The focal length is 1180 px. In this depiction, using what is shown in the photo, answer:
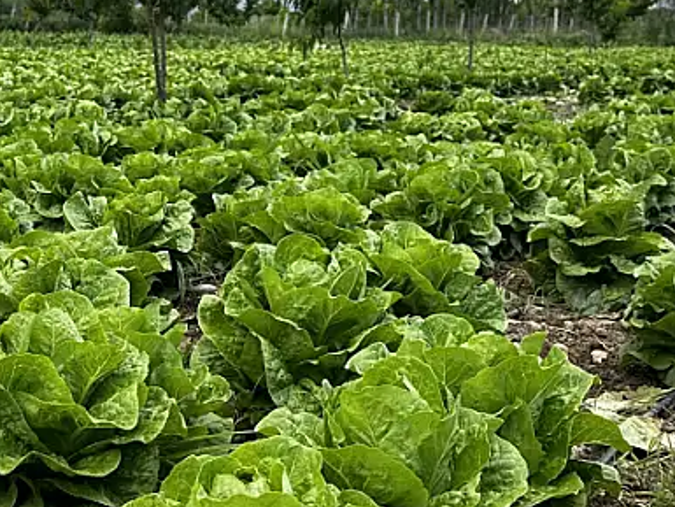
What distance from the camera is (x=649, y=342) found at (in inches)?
166

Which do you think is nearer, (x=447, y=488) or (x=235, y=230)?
(x=447, y=488)

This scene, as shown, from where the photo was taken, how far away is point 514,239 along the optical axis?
5942 millimetres

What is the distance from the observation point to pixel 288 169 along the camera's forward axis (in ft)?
23.2

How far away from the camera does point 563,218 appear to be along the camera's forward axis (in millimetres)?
5036

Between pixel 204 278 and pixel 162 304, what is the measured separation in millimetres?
1881

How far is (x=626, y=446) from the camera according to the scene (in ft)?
9.67

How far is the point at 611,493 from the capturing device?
289 cm

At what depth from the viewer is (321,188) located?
5082 millimetres

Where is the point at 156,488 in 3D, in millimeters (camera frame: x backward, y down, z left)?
(-2668, 536, 414)

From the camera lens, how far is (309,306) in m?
3.28

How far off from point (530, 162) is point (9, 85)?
311 inches

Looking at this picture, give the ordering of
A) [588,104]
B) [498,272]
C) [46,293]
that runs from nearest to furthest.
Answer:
[46,293] → [498,272] → [588,104]

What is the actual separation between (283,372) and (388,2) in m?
41.5

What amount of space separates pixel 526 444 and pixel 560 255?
8.58 ft

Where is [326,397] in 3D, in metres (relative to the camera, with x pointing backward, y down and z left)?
(-2.63, 0.32, 0.03)

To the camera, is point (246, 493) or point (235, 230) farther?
point (235, 230)

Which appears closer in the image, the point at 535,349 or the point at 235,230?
the point at 535,349

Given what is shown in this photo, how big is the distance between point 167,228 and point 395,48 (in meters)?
28.2

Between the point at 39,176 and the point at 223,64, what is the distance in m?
12.9

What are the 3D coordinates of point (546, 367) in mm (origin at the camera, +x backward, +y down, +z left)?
(-2662, 250, -452)

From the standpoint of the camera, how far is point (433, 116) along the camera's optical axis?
36.8 ft

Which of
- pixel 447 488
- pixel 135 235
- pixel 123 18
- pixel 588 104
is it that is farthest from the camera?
pixel 123 18
